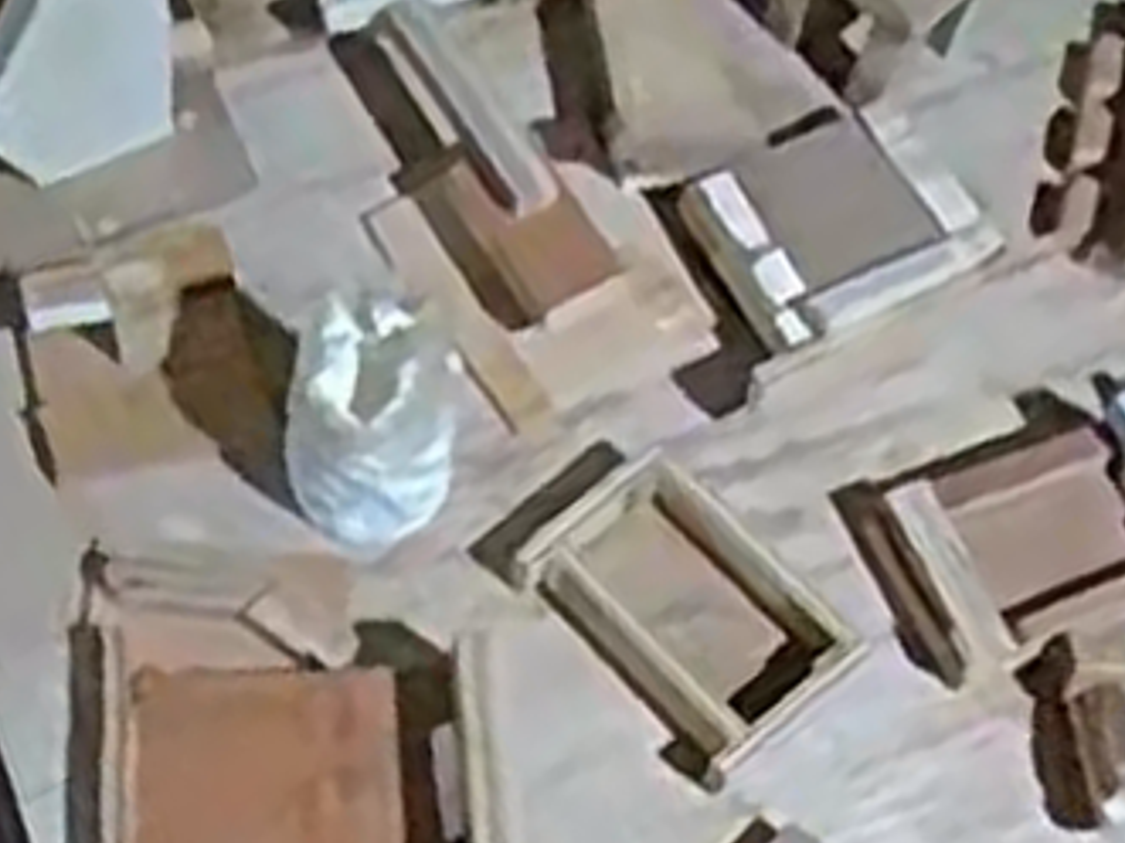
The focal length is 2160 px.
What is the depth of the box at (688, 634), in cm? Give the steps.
Edge pixels: (559, 474), (782, 718)
Real size ≈ 12.5 cm
Size in the image = √((782 − 559)² + (718 − 474)²) = 331 px
Depth = focal length × real size / size in the image = 2160 × 12.5 / 331 = 81.6 cm
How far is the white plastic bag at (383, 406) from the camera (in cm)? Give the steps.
Edge pixels: (386, 287), (356, 553)
Real size ≈ 9.9 cm
Size in the image = √((386 − 356)² + (553 − 287)²) = 268 px
Depth = focal length × real size / size in the image = 2160 × 9.9 / 268 = 79.8 cm
